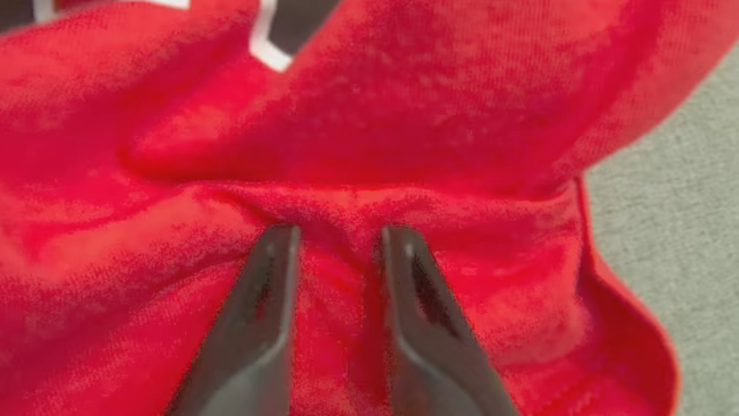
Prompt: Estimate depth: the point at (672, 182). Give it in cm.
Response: ~16.1 cm.

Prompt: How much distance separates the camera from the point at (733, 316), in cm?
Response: ~16.3 cm.

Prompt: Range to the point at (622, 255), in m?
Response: ~0.145 m.

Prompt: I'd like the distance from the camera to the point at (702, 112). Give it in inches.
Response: ~6.9 in.

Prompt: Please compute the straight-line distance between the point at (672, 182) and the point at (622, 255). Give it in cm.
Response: ~2.9 cm.

